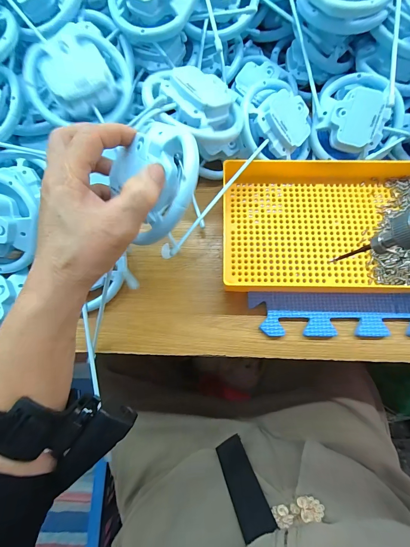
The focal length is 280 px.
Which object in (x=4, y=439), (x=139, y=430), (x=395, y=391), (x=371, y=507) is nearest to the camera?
(x=4, y=439)

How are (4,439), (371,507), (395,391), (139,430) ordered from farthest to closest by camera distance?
(395,391), (139,430), (371,507), (4,439)

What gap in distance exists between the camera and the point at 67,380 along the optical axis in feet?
0.718

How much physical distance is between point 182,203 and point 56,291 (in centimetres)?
10.6

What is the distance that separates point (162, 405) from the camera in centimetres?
45.6

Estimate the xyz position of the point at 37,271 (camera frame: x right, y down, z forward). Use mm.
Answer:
(-112, -2, 188)

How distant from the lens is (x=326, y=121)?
33.5cm

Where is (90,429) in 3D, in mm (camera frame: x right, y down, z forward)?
(-82, 113, 203)

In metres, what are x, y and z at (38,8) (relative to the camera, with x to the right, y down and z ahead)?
(-0.183, -0.292, 0.309)

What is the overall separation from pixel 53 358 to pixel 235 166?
0.838 ft

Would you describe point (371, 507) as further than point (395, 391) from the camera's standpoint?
No

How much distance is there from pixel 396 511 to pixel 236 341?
0.755 feet

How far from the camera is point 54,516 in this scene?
2.817ft

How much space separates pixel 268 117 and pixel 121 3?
0.648ft

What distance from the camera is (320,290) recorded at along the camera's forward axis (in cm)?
30.5

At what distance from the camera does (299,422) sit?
0.391 meters

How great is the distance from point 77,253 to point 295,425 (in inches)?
14.66

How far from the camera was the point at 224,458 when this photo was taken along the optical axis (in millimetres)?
321

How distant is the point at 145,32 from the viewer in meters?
0.300

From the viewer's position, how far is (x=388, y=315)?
0.304 m

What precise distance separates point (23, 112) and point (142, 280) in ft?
0.772

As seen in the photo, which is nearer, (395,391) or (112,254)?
(112,254)
